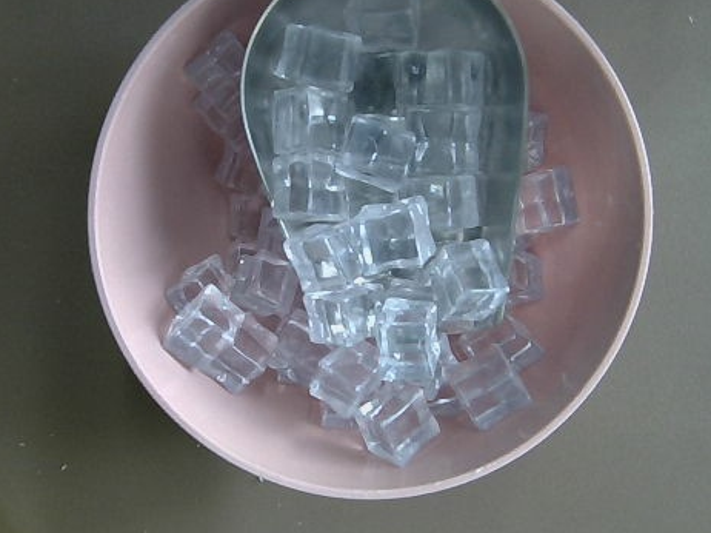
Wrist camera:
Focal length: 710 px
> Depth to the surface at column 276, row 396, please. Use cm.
It's about 30.4 cm away.
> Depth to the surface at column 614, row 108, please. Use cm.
It's about 26.0 cm away.
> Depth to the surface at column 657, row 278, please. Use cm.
It's about 36.0 cm away.
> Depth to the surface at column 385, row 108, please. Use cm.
It's about 26.2 cm away.
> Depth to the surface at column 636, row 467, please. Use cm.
It's about 36.5 cm away.
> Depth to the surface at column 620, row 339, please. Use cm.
It's about 25.8 cm away.
